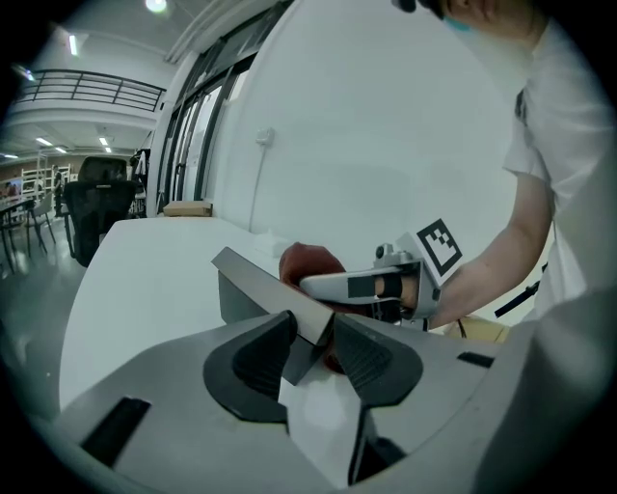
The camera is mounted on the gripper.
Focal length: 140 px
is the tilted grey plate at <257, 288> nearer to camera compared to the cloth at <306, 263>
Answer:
yes
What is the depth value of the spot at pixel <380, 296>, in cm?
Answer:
The depth is 13.3cm.
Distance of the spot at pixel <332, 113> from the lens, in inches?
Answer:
It's 19.2in away.
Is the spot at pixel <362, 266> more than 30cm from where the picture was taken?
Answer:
yes
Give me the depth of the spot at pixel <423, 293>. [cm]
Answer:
Close to 11.3cm.
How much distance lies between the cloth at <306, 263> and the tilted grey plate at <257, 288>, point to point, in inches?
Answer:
Best guess: 2.2in.
